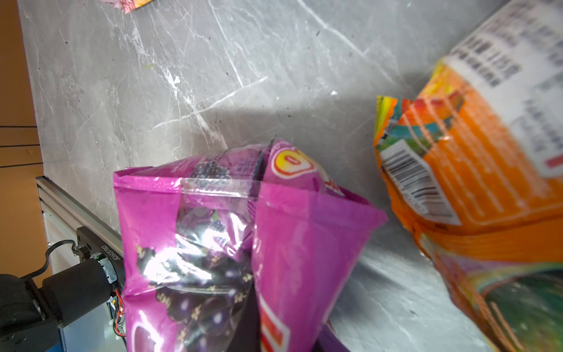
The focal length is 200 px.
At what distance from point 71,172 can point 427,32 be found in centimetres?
46.9

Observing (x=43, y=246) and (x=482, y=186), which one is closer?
(x=482, y=186)

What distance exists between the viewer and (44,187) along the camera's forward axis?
0.410 m

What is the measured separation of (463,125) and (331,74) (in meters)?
0.067

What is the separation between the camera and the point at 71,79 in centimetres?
27.1

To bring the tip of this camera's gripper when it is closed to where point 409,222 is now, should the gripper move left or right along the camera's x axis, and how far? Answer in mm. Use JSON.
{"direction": "right", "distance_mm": 62}

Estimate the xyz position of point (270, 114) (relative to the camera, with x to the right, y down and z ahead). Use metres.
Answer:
(-0.003, -0.035, 0.134)

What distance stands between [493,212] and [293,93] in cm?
10.2

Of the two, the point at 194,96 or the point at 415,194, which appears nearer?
the point at 415,194

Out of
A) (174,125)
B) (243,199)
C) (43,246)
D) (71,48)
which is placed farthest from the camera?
(43,246)

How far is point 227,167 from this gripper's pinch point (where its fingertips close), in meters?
0.057

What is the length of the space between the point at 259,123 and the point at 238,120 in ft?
0.061

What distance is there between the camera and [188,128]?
17.4cm

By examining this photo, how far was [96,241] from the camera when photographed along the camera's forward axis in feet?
1.003

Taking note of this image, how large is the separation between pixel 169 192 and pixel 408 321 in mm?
150

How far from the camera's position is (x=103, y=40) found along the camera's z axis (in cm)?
21.7

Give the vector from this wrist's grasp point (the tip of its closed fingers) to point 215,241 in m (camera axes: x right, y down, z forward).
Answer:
(-0.028, -0.017, 0.005)

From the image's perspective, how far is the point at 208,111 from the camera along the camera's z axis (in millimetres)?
160

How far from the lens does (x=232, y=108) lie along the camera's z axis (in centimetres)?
14.8

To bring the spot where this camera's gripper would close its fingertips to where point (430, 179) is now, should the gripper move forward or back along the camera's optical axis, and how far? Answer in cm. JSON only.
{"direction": "back", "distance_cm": 2.0}

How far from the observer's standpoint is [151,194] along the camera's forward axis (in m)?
0.105

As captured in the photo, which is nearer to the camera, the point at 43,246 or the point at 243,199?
the point at 243,199

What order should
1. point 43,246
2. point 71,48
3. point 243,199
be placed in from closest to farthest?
point 243,199
point 71,48
point 43,246

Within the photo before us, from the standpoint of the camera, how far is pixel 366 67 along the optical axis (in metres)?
0.103

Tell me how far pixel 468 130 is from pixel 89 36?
0.351 m

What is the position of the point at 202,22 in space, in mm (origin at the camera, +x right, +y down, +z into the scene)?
(-55, -105, 149)

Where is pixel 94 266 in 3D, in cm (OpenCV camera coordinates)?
(-25.0, 12.5, 27.4)
